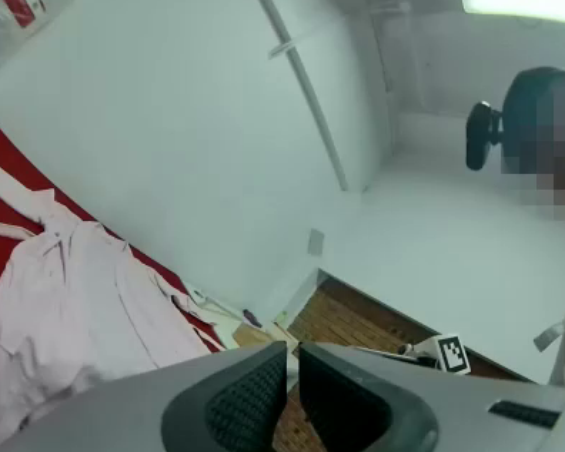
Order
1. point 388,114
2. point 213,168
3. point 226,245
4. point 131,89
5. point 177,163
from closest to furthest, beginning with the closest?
point 131,89 → point 177,163 → point 213,168 → point 226,245 → point 388,114

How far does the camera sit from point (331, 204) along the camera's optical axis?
186.0 centimetres

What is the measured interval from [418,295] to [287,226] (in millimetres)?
1053

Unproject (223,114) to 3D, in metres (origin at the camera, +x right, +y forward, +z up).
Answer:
(-0.307, 1.039, 0.574)

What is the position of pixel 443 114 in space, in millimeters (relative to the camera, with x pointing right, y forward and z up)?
(1491, 1624, 1077)

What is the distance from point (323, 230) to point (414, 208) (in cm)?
82.4

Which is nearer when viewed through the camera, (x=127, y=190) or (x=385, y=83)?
(x=127, y=190)

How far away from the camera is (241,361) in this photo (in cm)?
8.6

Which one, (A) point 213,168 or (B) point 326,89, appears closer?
(A) point 213,168

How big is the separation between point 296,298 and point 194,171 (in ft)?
3.939

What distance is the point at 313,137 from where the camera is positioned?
1495 millimetres

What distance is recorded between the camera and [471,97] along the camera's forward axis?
4.392 ft

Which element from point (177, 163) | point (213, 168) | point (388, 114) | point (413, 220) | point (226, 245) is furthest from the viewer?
point (388, 114)

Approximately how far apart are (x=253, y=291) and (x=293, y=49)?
5.397ft

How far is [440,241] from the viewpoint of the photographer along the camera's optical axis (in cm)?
140.0

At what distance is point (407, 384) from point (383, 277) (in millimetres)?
1584

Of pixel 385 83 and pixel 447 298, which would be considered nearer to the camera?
pixel 447 298

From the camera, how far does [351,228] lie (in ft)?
5.970

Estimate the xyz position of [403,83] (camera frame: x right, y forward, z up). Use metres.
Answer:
(1.132, 1.702, 1.391)

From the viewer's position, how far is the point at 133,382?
0.201 ft

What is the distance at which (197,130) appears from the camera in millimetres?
985

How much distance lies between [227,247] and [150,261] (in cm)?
46.3

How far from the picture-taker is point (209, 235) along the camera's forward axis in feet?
3.928
